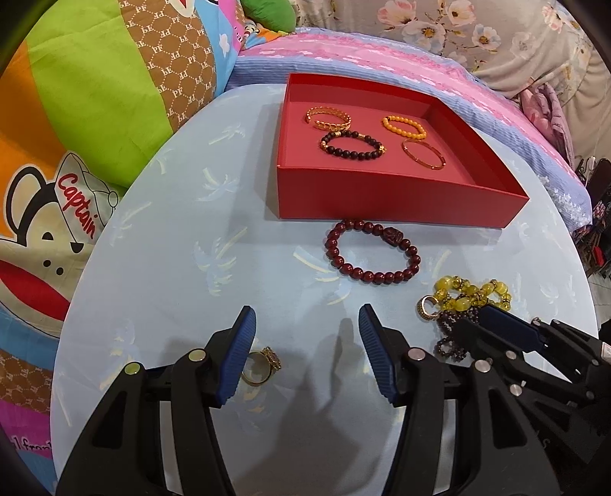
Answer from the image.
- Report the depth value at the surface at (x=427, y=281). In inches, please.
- Close to 6 inches.
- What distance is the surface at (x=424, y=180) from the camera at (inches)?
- Close to 5 inches.
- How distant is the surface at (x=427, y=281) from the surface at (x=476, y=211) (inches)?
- 3 inches
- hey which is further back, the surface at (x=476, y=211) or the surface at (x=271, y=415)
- It's the surface at (x=476, y=211).
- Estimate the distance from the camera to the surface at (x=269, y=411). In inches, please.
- Estimated at 4 inches.
